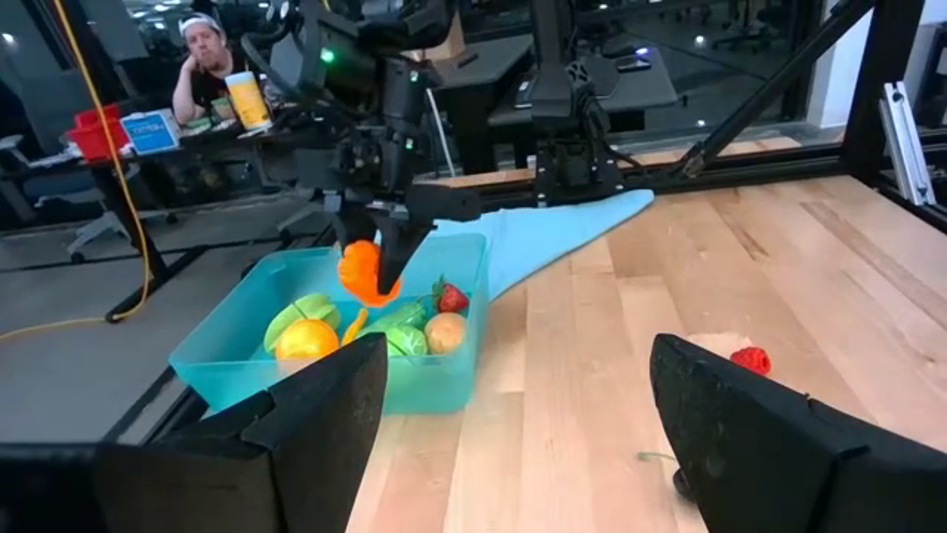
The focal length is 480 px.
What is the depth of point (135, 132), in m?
1.941
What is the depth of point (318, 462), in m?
0.072
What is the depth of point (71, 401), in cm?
188.9
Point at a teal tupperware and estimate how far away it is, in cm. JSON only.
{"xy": [274, 280], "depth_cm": 53.1}
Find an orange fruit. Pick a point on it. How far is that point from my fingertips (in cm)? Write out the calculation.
Where the fingertips would meet: pixel (522, 355), depth ~ 11.0 cm
Orange fruit: pixel (307, 341), depth ~ 41.6 cm
Forward = object depth - fingertip depth = 41.6 - 11.0 = 30.6 cm
Right of the fingertips ~ -15.9 cm
Down from the fingertips ~ 4.2 cm
Total distance = sqrt(forward**2 + right**2 + down**2) = sqrt(30.6**2 + (-15.9)**2 + 4.2**2) = 34.7 cm
